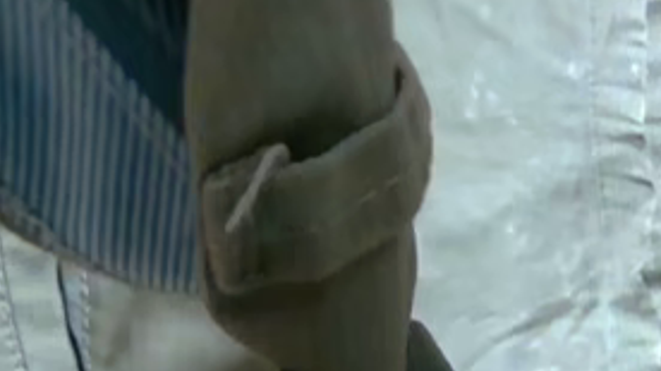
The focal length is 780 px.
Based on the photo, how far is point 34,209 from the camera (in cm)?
19.1

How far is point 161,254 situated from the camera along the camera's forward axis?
0.659ft

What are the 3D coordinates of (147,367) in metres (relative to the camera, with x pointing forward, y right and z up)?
(0.212, -0.047, -0.047)

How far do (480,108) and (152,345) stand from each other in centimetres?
11.6

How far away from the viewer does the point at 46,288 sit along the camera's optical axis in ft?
0.653

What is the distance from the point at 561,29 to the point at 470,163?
5.1 cm

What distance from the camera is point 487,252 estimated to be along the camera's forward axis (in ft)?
0.825

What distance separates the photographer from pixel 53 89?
0.595 feet

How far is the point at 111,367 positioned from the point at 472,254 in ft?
0.369

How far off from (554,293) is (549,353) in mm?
21

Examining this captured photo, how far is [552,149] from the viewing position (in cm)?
24.7

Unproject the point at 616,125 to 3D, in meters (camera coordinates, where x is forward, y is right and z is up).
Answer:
(0.250, 0.094, 0.020)

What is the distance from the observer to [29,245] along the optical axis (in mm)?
198

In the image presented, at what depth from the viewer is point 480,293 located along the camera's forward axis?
0.254m

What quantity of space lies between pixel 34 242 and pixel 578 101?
0.539 feet

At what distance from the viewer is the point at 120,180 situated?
0.191 m

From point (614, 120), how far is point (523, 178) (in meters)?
0.036

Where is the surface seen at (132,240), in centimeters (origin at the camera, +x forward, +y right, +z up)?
(19.7, -4.9, -1.3)
